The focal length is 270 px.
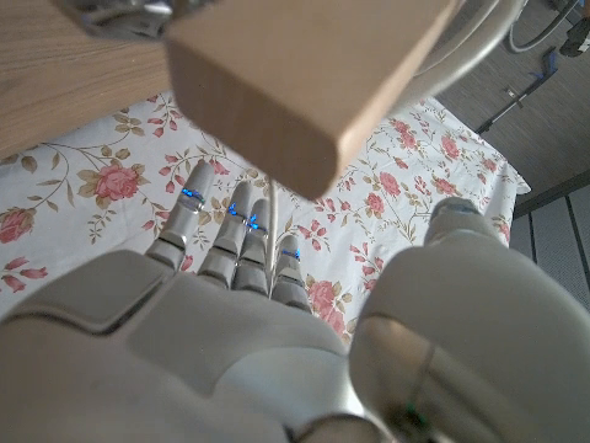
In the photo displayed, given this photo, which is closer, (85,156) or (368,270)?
(85,156)

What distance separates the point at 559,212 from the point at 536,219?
0.397ft

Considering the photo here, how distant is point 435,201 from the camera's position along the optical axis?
75.4 cm

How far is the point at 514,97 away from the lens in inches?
69.52

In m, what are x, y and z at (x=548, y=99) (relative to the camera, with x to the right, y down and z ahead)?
(1.406, -0.628, 1.708)

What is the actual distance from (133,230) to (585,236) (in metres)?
2.124

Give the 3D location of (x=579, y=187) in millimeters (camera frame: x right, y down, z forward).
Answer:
(1714, -185, 1857)

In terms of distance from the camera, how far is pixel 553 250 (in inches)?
66.12

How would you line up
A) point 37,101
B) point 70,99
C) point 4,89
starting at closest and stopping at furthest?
point 4,89 → point 37,101 → point 70,99

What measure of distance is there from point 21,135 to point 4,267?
150 mm

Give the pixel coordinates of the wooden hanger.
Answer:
(306, 62)

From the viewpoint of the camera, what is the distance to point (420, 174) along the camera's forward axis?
0.787m

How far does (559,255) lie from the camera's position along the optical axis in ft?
5.321

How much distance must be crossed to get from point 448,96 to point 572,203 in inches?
36.85

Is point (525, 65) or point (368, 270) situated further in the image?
point (525, 65)

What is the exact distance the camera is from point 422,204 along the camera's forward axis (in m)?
0.720

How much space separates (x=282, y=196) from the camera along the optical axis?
20.62 inches

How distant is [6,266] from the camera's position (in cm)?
28.0
